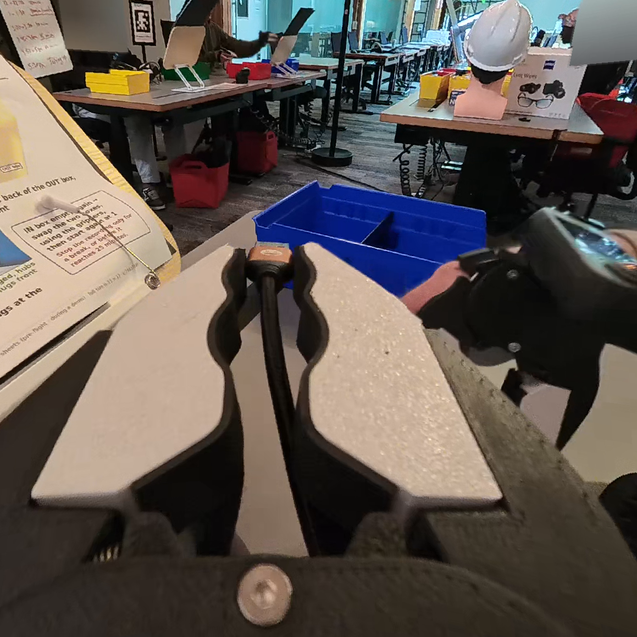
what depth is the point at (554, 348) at 0.28 metres.
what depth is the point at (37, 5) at 1.24 metres.
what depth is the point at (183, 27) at 2.24 metres.
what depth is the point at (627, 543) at 0.36 metres.
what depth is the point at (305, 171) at 3.69 metres.
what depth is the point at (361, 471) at 0.07 metres.
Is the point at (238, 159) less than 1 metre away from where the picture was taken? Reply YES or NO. NO.
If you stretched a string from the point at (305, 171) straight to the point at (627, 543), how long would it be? 3.63 metres.
